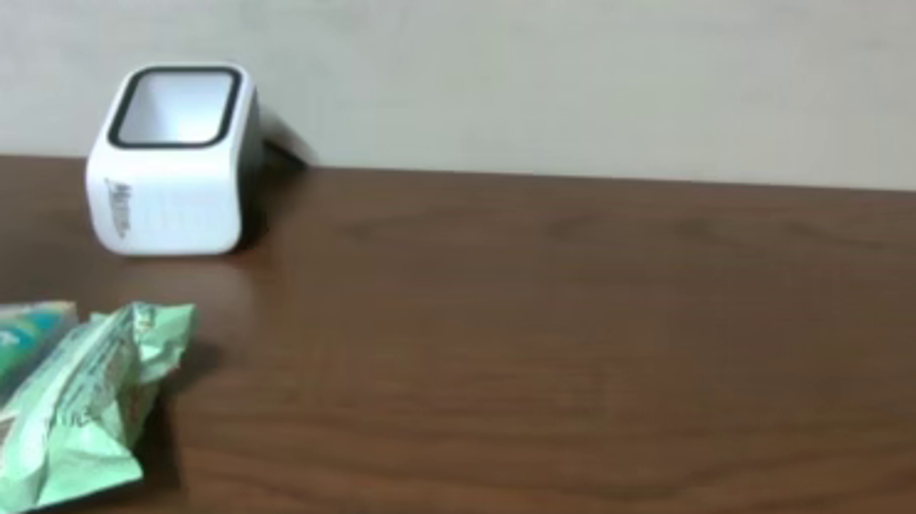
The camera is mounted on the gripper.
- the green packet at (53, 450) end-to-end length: 0.104 meters.
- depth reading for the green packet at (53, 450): 0.298 meters.
